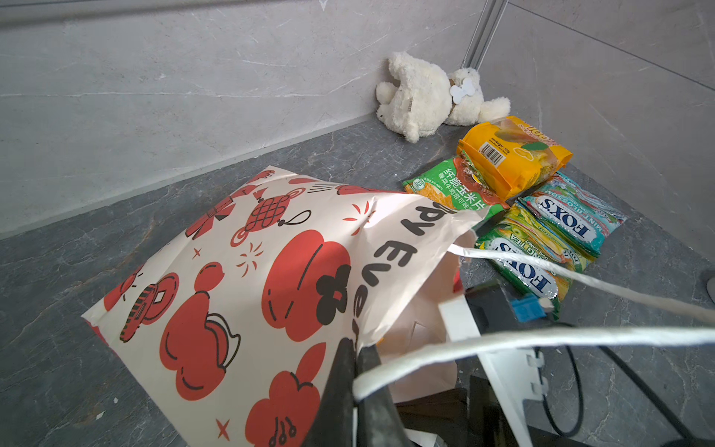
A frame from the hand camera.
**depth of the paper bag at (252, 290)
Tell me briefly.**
In this image, the depth of the paper bag at (252, 290) is roughly 16.4 centimeters.

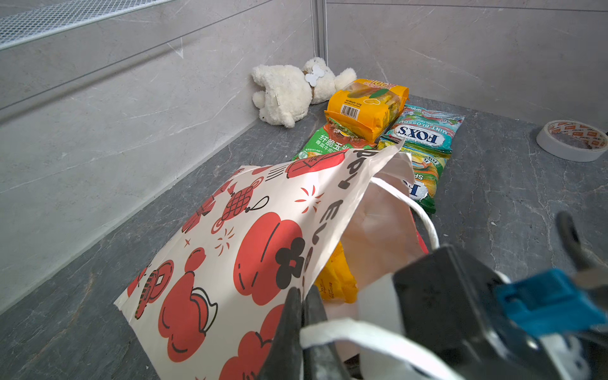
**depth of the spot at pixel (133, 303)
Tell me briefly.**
In this image, the depth of the spot at pixel (133, 303) is roughly 19.2 centimeters.

